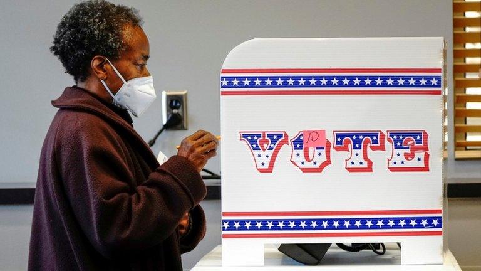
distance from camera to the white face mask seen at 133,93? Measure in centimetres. 227.5 centimetres
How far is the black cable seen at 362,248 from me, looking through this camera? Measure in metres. 2.199 metres
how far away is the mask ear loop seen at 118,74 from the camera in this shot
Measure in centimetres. 224.9 centimetres
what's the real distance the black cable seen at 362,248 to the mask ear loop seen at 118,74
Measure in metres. 0.698 metres
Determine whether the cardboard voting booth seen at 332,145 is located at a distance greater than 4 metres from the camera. No
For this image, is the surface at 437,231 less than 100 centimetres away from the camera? No
